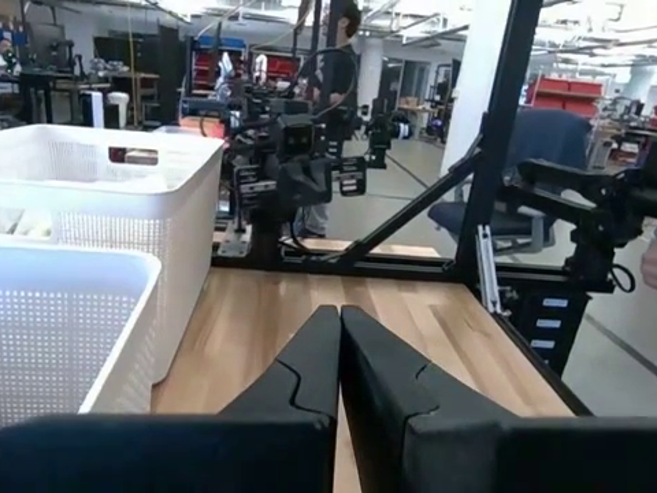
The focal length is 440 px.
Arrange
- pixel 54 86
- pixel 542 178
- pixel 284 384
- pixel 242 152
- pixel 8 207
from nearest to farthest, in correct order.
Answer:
pixel 284 384 < pixel 8 207 < pixel 242 152 < pixel 542 178 < pixel 54 86

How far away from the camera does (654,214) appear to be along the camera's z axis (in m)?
0.71

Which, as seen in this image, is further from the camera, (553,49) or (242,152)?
(553,49)

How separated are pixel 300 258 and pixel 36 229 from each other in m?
0.47

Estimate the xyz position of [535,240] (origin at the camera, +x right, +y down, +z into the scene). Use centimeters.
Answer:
(98.6, -2.9, 217.5)

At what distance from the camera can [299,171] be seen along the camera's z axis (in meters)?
0.57

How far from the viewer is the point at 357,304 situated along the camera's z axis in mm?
699

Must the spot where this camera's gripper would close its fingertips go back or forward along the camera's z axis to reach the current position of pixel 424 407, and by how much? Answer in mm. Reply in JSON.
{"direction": "back", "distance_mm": 49}

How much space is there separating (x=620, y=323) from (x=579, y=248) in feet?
7.68

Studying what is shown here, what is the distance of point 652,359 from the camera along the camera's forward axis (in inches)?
95.33

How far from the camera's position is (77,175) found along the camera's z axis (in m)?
0.71

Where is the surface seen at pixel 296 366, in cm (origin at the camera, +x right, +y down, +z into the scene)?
(-0.5, 2.0, 7.2)

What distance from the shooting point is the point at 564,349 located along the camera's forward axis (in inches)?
34.74

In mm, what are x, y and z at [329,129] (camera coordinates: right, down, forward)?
(0, -167, 636)

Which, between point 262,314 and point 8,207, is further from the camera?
point 262,314

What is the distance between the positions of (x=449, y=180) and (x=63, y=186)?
588 millimetres

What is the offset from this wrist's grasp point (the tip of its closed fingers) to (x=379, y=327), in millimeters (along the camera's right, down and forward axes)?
(7, -4, -19)

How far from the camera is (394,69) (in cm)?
486.7

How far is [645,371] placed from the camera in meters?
2.31

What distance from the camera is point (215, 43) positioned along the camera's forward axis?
452.2 cm

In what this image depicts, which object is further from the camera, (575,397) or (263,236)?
(263,236)

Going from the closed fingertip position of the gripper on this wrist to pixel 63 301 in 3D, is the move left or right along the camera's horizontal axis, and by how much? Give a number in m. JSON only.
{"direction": "left", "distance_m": 0.157}

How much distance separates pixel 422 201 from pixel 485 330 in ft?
0.77

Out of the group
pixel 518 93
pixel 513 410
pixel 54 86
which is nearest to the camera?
pixel 513 410

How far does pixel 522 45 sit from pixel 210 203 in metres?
0.52

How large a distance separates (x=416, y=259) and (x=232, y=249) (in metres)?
0.35

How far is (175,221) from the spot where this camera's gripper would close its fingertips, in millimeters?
351
